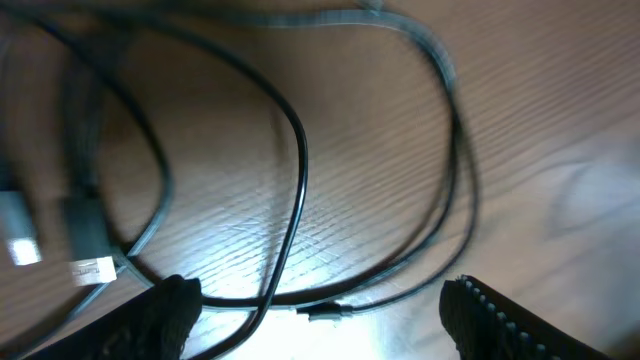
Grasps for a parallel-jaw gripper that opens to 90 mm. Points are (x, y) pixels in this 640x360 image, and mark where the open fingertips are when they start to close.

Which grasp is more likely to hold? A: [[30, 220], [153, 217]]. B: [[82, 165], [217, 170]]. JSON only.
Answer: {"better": "A", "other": "misses"}

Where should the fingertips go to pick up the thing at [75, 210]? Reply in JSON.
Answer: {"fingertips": [[48, 239], [141, 228]]}

